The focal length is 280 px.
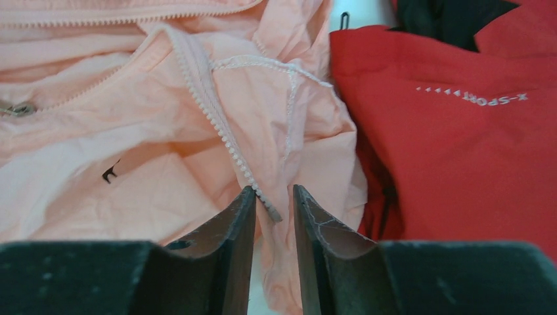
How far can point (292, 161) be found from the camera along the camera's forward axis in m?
0.17

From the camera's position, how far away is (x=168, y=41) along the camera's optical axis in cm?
17.7

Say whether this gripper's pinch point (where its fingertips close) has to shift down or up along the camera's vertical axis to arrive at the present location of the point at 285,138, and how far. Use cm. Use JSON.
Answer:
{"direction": "up", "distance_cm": 2.8}

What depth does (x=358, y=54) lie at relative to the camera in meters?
0.27

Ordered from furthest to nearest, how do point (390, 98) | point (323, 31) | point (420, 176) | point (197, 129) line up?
point (323, 31) → point (390, 98) → point (420, 176) → point (197, 129)

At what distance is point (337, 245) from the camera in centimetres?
7.2

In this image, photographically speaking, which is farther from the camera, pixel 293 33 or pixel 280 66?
pixel 293 33

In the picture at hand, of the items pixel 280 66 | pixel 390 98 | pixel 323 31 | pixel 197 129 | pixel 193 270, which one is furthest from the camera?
pixel 323 31

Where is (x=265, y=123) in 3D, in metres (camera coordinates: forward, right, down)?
(0.162, -0.007, -0.020)

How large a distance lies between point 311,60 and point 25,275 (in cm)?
26.6

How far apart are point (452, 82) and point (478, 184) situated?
10.1cm

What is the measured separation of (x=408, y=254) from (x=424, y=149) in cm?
22.1

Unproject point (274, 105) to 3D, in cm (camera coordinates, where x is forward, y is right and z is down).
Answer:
(16.7, -0.1, -3.1)

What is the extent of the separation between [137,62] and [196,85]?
2.51 inches

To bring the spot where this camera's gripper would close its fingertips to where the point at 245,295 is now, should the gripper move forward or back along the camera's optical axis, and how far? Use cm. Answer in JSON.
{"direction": "back", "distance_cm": 4.7}

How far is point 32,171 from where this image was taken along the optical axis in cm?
15.9

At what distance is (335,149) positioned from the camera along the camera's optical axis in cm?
24.1

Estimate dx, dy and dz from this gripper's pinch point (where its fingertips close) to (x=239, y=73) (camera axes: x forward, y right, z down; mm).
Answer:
(17, -20, -66)

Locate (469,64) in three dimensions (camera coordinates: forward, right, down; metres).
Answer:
(0.267, 0.183, -0.089)

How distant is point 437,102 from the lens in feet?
0.82

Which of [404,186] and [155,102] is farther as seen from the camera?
[404,186]

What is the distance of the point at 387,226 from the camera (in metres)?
0.27

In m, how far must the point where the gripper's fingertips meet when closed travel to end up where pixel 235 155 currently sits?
0.03

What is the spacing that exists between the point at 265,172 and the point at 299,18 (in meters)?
0.13

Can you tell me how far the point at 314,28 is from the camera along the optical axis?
275 mm

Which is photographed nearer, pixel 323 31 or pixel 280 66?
pixel 280 66

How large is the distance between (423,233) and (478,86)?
157 mm
